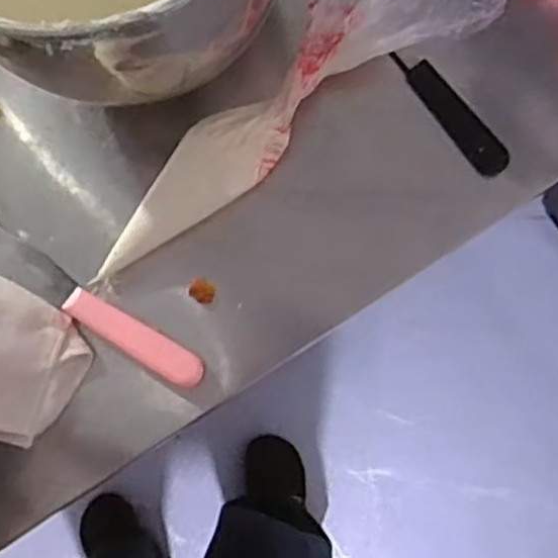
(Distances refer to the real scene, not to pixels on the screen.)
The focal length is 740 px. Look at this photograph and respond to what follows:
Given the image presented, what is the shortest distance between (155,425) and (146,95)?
232 millimetres

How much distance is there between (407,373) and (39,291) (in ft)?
2.948

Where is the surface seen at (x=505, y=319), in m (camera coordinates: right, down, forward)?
(0.400, 0.072, 1.298)

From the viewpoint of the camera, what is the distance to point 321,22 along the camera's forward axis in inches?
20.79

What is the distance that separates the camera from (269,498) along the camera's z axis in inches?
47.07

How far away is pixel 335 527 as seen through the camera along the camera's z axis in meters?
1.213

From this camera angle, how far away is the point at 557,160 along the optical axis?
60.7 cm

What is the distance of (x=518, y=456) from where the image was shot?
1290mm

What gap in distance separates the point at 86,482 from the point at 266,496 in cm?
69.8

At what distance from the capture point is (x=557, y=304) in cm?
126.2

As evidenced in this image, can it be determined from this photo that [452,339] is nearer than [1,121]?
No

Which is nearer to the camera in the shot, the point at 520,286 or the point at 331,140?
the point at 331,140

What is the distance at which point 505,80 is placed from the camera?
62.1cm

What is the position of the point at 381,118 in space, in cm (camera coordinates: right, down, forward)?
(7.9, -12.3, 56.1)

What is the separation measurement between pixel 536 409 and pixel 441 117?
0.892 meters

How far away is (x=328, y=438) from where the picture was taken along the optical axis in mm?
1228

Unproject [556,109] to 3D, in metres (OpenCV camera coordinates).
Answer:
(0.232, -0.141, 0.606)

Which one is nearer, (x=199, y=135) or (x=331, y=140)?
(x=199, y=135)

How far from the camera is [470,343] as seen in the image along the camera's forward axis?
1309 millimetres

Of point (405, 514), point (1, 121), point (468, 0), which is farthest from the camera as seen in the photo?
point (405, 514)

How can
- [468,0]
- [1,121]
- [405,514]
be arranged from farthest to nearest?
[405,514] > [1,121] > [468,0]

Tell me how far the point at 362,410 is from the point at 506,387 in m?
0.280

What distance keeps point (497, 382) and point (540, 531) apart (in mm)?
259
